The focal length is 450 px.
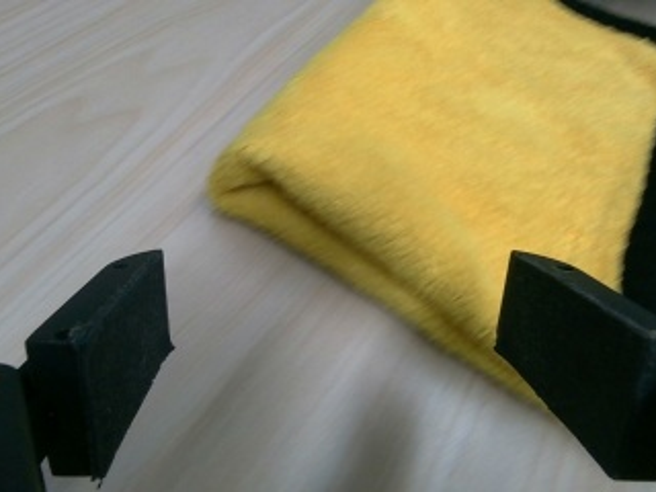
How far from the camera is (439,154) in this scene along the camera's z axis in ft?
0.535

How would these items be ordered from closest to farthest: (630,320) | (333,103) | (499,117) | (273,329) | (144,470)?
(630,320) → (144,470) → (273,329) → (333,103) → (499,117)

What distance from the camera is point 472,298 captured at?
0.439ft

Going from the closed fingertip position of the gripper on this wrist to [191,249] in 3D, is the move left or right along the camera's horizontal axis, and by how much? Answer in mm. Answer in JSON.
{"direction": "left", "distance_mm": 46}

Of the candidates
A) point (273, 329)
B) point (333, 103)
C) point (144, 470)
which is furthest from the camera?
point (333, 103)

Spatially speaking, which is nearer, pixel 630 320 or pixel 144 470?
pixel 630 320

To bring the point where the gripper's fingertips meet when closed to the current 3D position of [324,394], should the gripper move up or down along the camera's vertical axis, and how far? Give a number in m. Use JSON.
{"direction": "down", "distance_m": 0.035}

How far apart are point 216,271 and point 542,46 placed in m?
0.175

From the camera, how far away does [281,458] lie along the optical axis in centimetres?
11.8

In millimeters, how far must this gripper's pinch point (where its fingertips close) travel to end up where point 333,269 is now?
32

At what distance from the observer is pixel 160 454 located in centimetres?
11.4

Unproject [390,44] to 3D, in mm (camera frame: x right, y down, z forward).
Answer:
(25, -83, 184)

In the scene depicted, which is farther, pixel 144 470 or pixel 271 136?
pixel 271 136

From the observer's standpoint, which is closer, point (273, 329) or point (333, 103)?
point (273, 329)

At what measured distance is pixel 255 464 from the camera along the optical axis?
0.383 feet

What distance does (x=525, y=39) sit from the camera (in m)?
0.205

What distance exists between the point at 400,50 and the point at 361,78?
0.028m

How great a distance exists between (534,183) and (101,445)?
159 mm

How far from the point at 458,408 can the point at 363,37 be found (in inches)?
5.64

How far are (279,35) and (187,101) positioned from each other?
0.199 ft

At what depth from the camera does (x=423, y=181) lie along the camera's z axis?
15.2 centimetres

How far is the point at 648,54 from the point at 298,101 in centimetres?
17.0

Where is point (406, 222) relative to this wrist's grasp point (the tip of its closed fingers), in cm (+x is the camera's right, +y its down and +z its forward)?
(2.3, -1.5, 2.4)

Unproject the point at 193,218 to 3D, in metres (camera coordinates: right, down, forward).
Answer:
(-0.046, -0.010, 0.150)

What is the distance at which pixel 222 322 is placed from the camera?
0.134m

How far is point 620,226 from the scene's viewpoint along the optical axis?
169mm

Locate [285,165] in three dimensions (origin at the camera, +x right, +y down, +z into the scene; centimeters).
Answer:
(-1.3, -2.5, 13.6)
